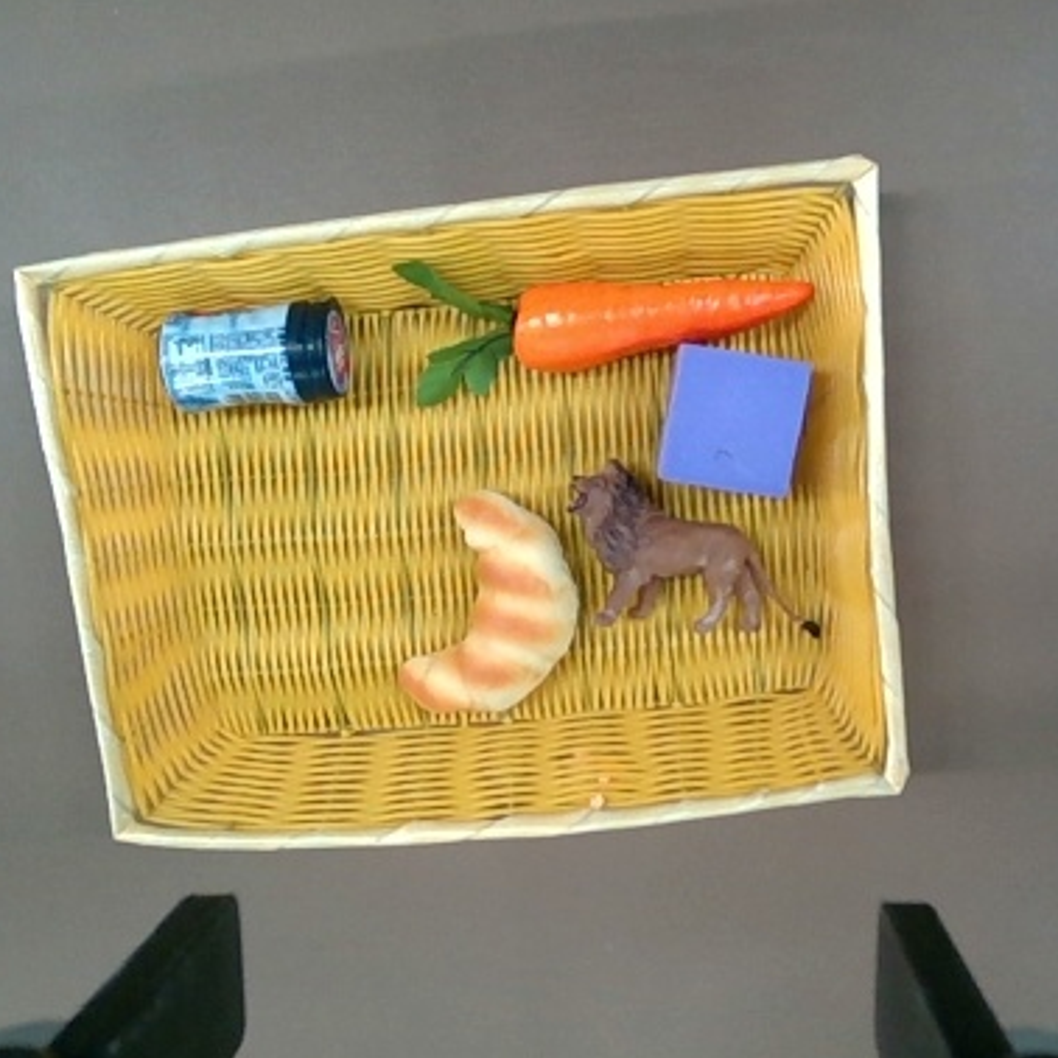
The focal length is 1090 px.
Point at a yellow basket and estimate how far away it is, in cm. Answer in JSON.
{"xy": [264, 555], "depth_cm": 56.4}
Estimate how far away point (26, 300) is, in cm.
48.9
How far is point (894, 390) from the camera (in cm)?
54.5
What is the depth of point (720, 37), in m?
0.524
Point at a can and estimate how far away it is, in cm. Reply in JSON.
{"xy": [264, 354], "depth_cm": 49.7}
